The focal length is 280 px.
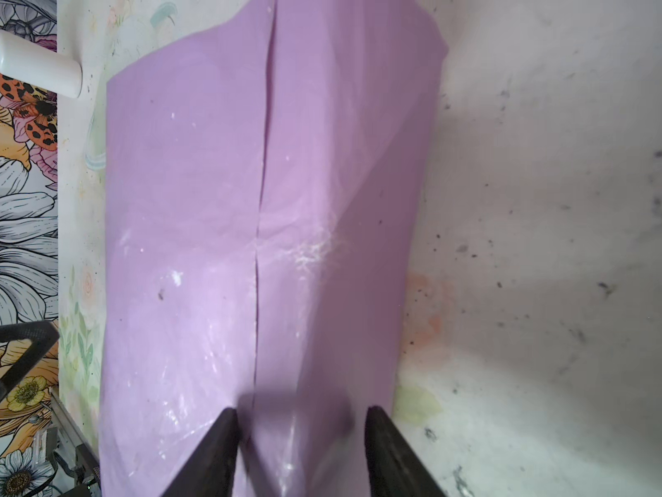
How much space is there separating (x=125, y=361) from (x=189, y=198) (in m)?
0.087

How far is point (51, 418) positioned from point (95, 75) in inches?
25.00

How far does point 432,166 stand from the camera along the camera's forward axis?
0.431ft

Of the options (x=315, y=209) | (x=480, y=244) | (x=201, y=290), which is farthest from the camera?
(x=480, y=244)

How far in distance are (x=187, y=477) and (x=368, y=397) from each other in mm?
65

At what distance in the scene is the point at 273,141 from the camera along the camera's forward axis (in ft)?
0.269

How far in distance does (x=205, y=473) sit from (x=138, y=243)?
0.325ft

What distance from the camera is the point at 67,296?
442 millimetres

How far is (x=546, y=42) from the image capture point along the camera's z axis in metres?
0.113

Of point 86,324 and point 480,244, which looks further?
point 86,324

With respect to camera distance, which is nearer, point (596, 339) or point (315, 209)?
point (315, 209)

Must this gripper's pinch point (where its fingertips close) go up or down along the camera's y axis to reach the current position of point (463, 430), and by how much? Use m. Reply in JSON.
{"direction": "down", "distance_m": 0.018}

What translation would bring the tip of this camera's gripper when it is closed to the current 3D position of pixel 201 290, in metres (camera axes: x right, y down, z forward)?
(-0.036, -0.041, 0.006)

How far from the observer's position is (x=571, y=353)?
0.106 meters

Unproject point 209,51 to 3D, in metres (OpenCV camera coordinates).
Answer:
(-0.044, -0.066, 0.099)

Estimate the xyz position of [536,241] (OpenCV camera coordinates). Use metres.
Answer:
(0.075, -0.002, 0.112)

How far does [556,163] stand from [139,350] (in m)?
0.183

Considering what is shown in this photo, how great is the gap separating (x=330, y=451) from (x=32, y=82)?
581 millimetres

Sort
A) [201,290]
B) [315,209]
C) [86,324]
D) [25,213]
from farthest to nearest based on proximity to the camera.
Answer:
[25,213], [86,324], [201,290], [315,209]

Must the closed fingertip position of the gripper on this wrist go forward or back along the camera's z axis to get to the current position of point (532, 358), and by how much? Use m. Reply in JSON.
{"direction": "forward", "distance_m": 0.020}

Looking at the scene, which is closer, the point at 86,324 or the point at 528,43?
the point at 528,43

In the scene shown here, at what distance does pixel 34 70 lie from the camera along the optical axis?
0.354 m

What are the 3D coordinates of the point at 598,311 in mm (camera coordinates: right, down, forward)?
(89, 20, 103)

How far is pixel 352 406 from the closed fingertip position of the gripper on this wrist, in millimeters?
19

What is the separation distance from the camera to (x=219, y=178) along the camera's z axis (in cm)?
9.3

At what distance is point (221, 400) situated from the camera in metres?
0.090

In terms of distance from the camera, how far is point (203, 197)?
0.097 meters
